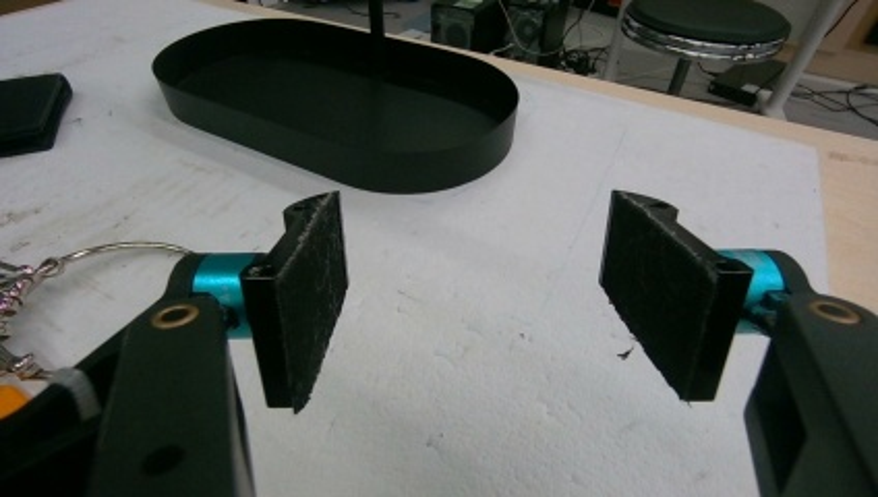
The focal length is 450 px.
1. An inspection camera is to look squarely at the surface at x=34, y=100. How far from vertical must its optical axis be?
about 1°
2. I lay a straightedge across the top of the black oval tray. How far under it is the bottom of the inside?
about 0.03 m
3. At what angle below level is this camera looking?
about 44°
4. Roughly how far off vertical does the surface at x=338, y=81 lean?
about 88°
